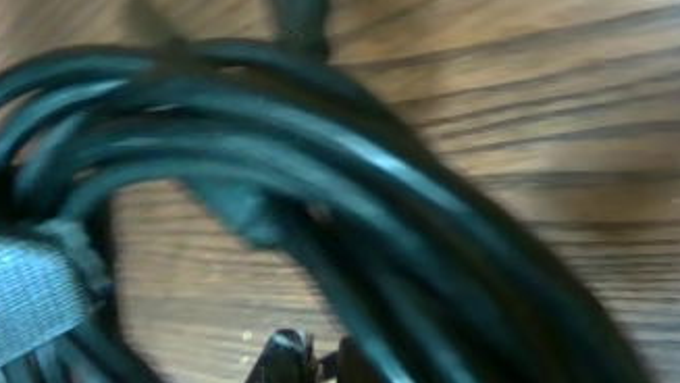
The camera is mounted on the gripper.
Tell me the distance from the viewpoint to point (x=279, y=232). 9.8 cm
Estimate depth: point (x=566, y=150). 14.5 cm
depth from camera for point (x=82, y=244) 10.3 cm
What distance is there between point (x=82, y=244) and point (x=204, y=157)? 2.5 cm
